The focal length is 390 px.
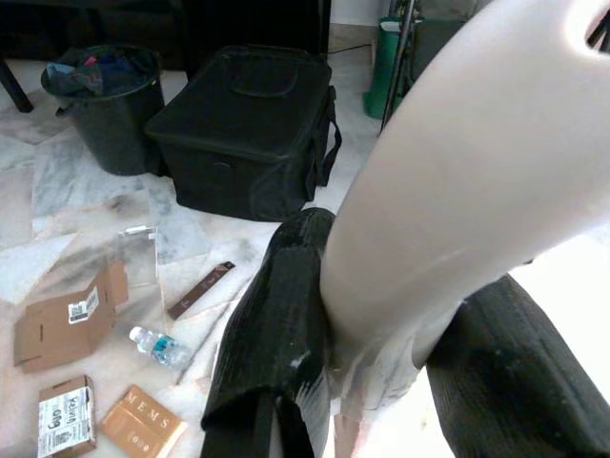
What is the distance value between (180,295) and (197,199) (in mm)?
260

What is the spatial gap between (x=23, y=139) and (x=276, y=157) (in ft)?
3.03

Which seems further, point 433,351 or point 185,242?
point 185,242

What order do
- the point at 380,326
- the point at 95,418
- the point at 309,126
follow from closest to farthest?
the point at 380,326 → the point at 95,418 → the point at 309,126

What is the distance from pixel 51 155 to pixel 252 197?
0.70m

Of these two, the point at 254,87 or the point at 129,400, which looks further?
the point at 254,87

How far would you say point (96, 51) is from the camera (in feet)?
3.34

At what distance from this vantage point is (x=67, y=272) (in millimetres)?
909

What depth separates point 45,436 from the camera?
2.150ft

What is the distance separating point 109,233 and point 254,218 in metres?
0.37

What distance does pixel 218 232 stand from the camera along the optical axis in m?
0.99

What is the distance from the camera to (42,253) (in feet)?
3.09

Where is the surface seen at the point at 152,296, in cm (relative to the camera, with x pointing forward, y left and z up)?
(87.1, 34.6, -16.8)

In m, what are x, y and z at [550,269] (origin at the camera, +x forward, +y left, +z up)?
(0.952, -0.607, -0.118)

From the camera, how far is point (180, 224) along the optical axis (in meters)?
1.01

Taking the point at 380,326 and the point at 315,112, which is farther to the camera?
the point at 315,112

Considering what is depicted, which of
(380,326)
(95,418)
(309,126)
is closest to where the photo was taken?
(380,326)

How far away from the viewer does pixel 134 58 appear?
1023 millimetres

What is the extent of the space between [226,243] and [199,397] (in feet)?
1.21

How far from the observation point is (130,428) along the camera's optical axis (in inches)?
26.88

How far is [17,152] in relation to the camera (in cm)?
117.9

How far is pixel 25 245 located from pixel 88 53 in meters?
0.52

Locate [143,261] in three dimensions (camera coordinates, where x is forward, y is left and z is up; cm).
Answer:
(93.0, 39.3, -9.7)
